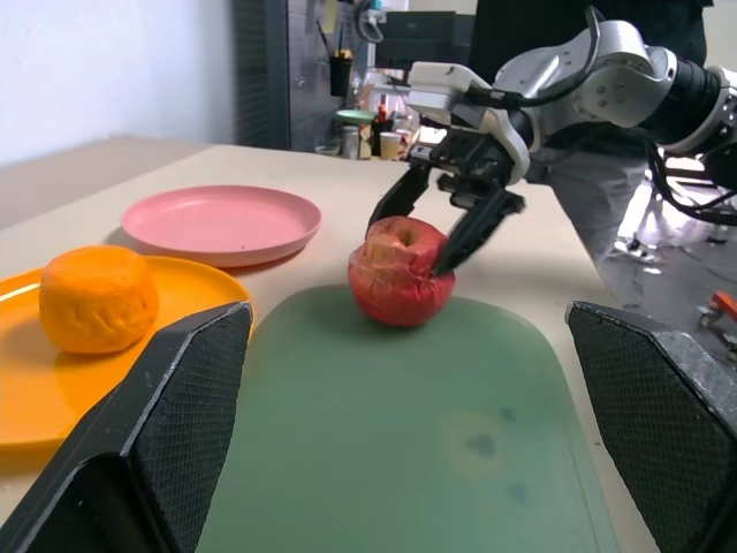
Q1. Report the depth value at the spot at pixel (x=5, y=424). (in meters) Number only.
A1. 0.230

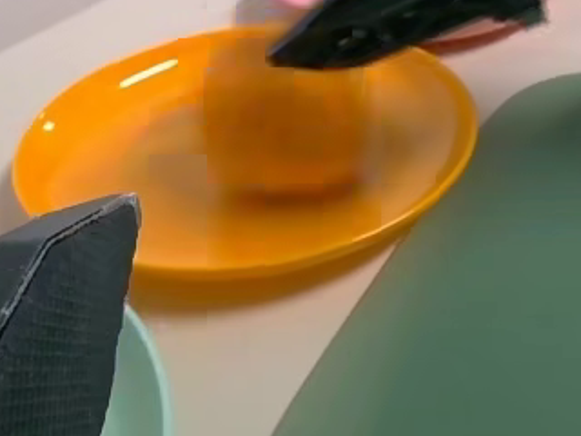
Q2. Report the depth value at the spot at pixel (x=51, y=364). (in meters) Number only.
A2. 0.074

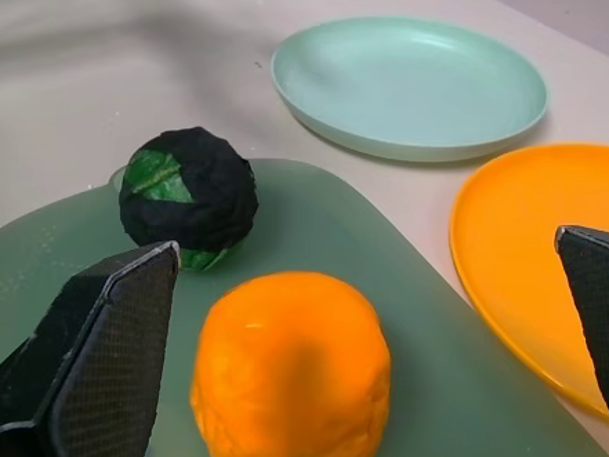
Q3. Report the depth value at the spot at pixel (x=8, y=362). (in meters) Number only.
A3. 0.065

